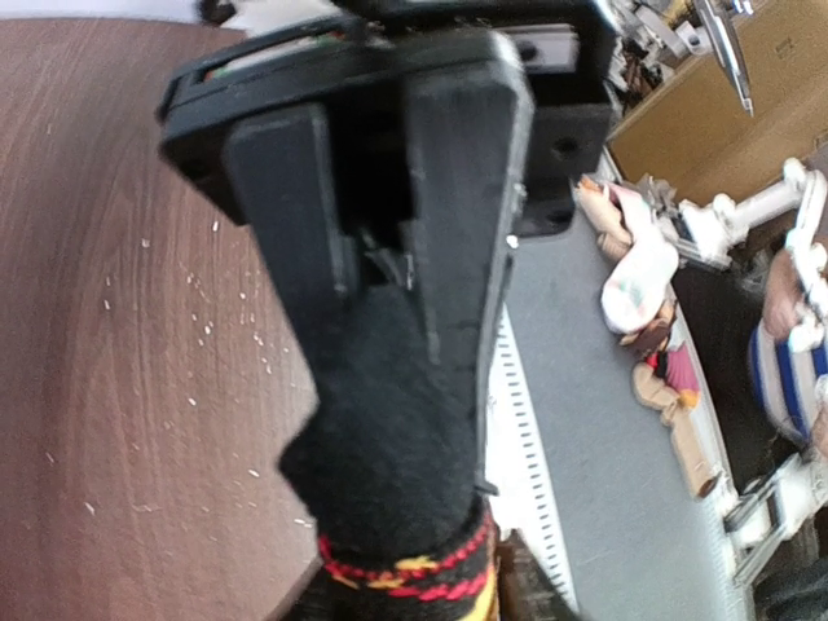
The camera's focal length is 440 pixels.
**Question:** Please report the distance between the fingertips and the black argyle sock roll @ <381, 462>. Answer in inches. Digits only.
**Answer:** 2.2

